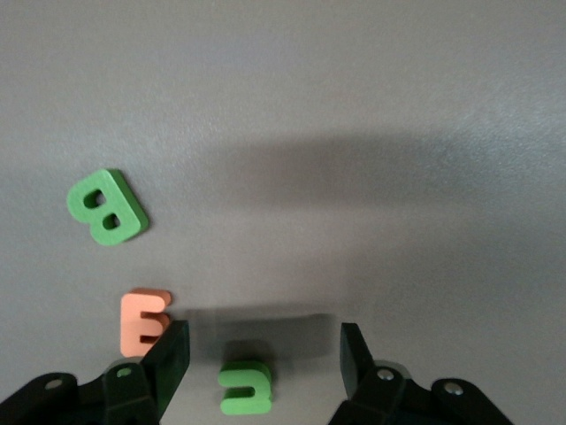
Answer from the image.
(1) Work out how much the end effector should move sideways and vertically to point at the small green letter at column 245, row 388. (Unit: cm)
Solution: Left: 0.9 centimetres, down: 2.2 centimetres
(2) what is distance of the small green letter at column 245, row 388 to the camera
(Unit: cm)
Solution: 16.6 centimetres
